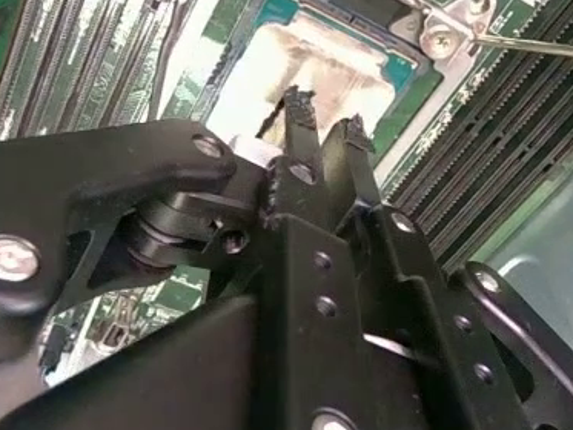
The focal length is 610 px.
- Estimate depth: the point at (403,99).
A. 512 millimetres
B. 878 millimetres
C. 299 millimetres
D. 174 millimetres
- D.
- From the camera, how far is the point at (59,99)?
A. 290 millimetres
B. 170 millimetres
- B.
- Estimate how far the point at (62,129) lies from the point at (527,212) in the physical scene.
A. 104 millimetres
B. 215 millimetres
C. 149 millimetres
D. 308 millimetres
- C.
